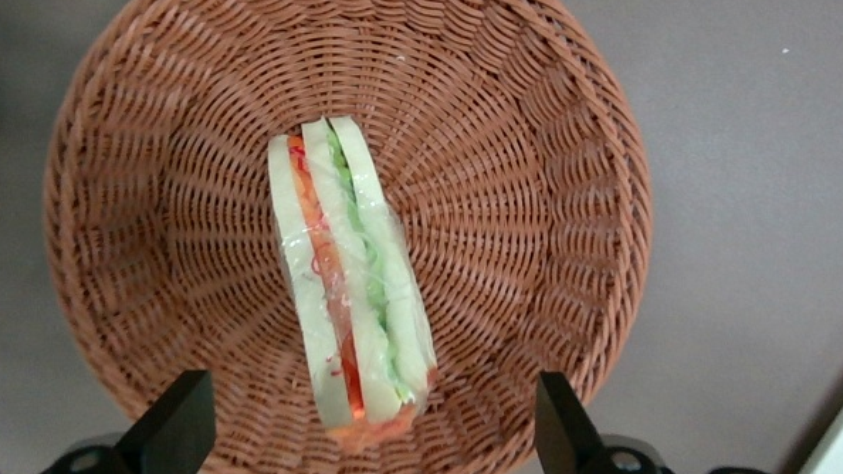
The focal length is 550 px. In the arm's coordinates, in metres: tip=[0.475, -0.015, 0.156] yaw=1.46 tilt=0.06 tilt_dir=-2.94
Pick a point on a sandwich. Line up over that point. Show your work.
Sandwich: at (349, 277)
Where the gripper would land: (390, 321)
Offset right in the picture ≈ -0.018 m
Offset up in the picture ≈ 0.015 m
Picture right, in the arm's axes = (cos(yaw), sin(yaw)) = (cos(1.46), sin(1.46)) = (0.111, 0.994)
Picture up, in the arm's axes = (-sin(yaw), cos(yaw)) = (-0.994, 0.111)
Move = offset right × picture right + offset up × picture up = -0.018 × (0.111, 0.994) + 0.015 × (-0.994, 0.111) = (-0.017, -0.016) m
Goal = tip + move = (0.475, -0.015) + (-0.017, -0.016) = (0.458, -0.031) m
Distance to move = √((-0.017)² + (-0.016)²) = 0.023 m
Already lined up (within 0.02 m)? 0.023 ≥ 0.02, so no
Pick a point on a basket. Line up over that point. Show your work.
Basket: at (530, 141)
Where the gripper would land: (390, 321)
Offset right in the picture ≈ 0.072 m
Offset up in the picture ≈ 0.070 m
Picture right, in the arm's axes = (cos(yaw), sin(yaw)) = (cos(1.46), sin(1.46)) = (0.111, 0.994)
Picture up, in the arm's axes = (-sin(yaw), cos(yaw)) = (-0.994, 0.111)
Move = offset right × picture right + offset up × picture up = 0.072 × (0.111, 0.994) + 0.070 × (-0.994, 0.111) = (-0.062, 0.079) m
Goal = tip + move = (0.475, -0.015) + (-0.062, 0.079) = (0.413, 0.064) m
Distance to move = √((-0.062)² + 0.079²) = 0.100 m
Already lined up (within 0.02 m)? 0.100 ≥ 0.02, so no
